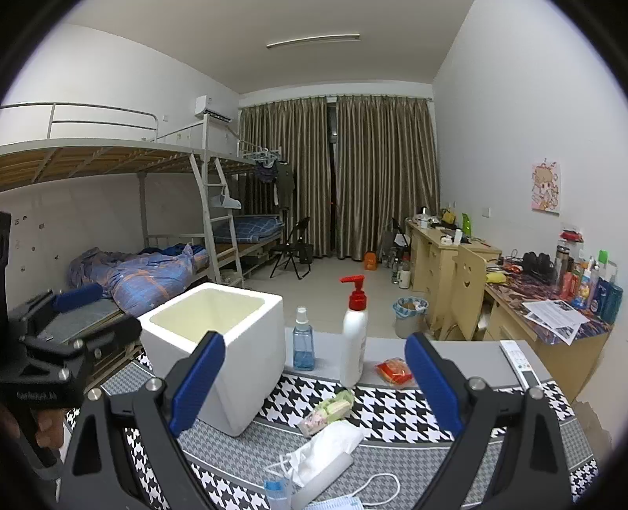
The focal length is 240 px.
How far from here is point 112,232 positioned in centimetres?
176.7

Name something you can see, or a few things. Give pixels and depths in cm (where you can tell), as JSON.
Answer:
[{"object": "white pump bottle", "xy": [353, 341], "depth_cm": 35.9}, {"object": "bench", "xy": [471, 353], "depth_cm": 43.9}, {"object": "small clear packet", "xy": [328, 410]}, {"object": "blue spray bottle", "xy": [303, 345], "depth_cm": 42.5}, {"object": "blue face mask", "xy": [342, 504]}, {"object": "red packet", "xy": [395, 371], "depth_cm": 39.3}]

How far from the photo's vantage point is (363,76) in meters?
2.98

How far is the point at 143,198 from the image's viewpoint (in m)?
2.12

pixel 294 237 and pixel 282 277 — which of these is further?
pixel 294 237

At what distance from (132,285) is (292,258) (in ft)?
7.65

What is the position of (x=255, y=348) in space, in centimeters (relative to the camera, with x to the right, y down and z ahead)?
(-8.1, 11.1, 30.9)

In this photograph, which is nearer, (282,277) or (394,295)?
(394,295)

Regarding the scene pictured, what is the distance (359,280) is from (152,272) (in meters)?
1.49

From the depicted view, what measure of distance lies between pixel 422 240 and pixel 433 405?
2601mm

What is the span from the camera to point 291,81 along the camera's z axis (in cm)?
323.9

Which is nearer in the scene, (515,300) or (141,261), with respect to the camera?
(515,300)

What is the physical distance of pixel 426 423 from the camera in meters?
0.29

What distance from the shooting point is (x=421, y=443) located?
0.25m

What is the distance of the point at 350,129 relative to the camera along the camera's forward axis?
336.5 cm

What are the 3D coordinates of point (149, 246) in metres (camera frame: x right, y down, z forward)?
(-1.888, -0.240, 2.284)

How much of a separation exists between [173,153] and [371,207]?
294.0 cm

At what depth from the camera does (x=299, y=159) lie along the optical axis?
3.68m
